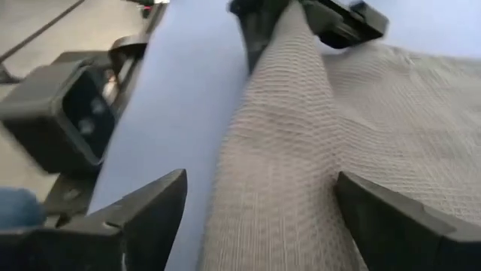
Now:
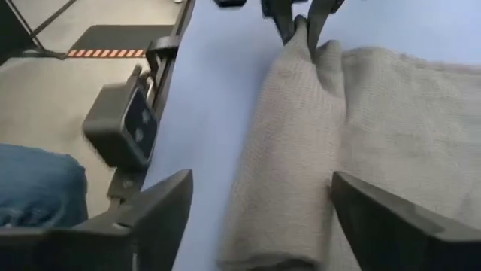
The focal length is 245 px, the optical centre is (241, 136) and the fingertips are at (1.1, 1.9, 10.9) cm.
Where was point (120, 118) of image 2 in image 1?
[53, 97]
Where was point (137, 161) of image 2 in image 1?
[84, 160]
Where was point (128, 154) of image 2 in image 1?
[69, 151]
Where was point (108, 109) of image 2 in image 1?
[38, 88]
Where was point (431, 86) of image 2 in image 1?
[437, 79]
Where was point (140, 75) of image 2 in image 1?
[97, 64]
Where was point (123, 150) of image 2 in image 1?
[62, 144]
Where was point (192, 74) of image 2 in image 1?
[162, 72]
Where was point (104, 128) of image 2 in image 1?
[27, 110]
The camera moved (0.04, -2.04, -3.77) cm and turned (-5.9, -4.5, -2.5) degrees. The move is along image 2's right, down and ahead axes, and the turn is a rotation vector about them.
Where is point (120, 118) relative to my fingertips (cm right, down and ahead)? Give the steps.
Same point in image 1: (53, 97)
Lens distortion: small
Corrected for the turn = (53, 97) rotated by (5.9, 4.5, 2.5) degrees = (80, 66)
Shift in y = 66 - 118 = -52 px
Pixels from centre = 66 - 136 = -70 px
Depth = (focal length · move down - pixels from centre · move ahead) / shift = (245 · (-2.04) - (-70) · (-3.77)) / (-52) = (-499.8 - 263.9) / (-52) = -763.7 / (-52) = 14.7 cm
Right of the camera = (x - centre x) · depth / focal length = (120 - 241) · 14.7 / 245 = -7.3 cm
Down from the camera = (y - centre y) · depth / focal length = (118 - 136) · 14.7 / 245 = -1.1 cm
From the fingertips = (right, down, depth) - fingertips = (-7.3, -1.1, 14.7) - (1.1, 1.9, 10.9) = (-8.4, -3.0, 3.8) cm
Between the fingers? no
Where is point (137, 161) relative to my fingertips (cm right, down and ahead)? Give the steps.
Same point in image 1: (84, 160)
Lens distortion: small
Corrected for the turn = (84, 160) rotated by (5.9, 4.5, 2.5) degrees = (110, 128)
Shift in y = 128 - 161 = -33 px
Pixels from centre = 128 - 136 = -8 px
Depth = (focal length · move down - pixels from centre · move ahead) / shift = (245 · (-2.04) - (-8) · (-3.77)) / (-33) = (-499.8 - 30.16) / (-33) = -529.96 / (-33) = 16.1 cm
Right of the camera = (x - centre x) · depth / focal length = (137 - 241) · 16.1 / 245 = -6.8 cm
Down from the camera = (y - centre y) · depth / focal length = (161 - 136) · 16.1 / 245 = 1.6 cm
From the fingertips = (right, down, depth) - fingertips = (-6.8, 1.6, 16.1) - (1.1, 1.9, 10.9) = (-7.9, -0.3, 5.2) cm
Between the fingers? no
